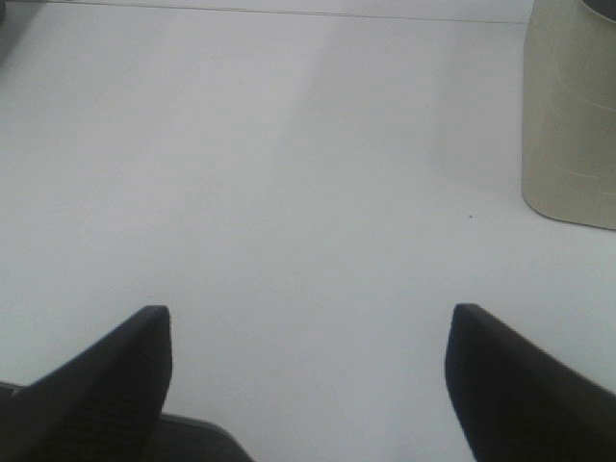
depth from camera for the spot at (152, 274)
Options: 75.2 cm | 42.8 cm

42.8 cm

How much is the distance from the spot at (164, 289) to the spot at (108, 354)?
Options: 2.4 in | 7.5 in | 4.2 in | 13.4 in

13.4 in

